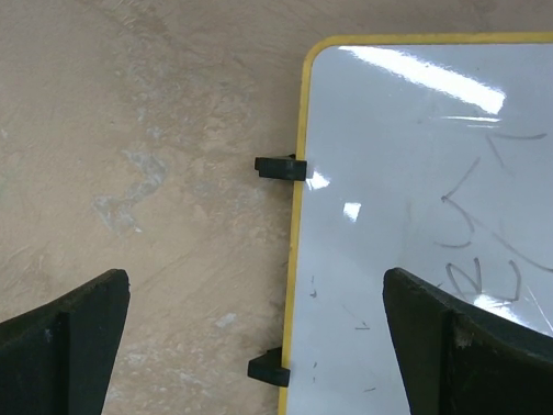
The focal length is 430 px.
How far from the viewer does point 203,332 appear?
12.42 inches

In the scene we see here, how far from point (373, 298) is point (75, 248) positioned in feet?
0.662

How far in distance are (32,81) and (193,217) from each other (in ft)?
0.431

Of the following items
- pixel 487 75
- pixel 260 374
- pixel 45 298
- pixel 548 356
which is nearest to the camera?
pixel 548 356

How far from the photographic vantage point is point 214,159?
0.986 feet

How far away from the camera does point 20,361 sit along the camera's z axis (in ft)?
0.259

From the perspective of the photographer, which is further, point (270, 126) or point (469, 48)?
point (270, 126)

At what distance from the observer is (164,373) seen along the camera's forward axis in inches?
12.23

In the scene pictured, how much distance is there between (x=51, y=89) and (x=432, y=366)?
26.4cm

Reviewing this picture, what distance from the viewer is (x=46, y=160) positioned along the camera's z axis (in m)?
0.268

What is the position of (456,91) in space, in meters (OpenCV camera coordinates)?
(0.105, -0.067, 0.259)

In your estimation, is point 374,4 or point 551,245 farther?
point 374,4

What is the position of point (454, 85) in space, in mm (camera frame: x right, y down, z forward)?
(104, -71, 259)

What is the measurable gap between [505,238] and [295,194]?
131 mm

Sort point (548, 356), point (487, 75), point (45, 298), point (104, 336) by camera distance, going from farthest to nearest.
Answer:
1. point (45, 298)
2. point (487, 75)
3. point (104, 336)
4. point (548, 356)

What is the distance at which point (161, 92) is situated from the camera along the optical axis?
0.284 m

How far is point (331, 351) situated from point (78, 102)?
0.236 meters

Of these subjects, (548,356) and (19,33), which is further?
(19,33)

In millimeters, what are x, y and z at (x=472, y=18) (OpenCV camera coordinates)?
(152, -147, 346)

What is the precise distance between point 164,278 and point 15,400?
227mm

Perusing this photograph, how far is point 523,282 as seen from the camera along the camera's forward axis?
26.1cm

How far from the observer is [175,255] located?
301 mm

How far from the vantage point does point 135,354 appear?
302mm
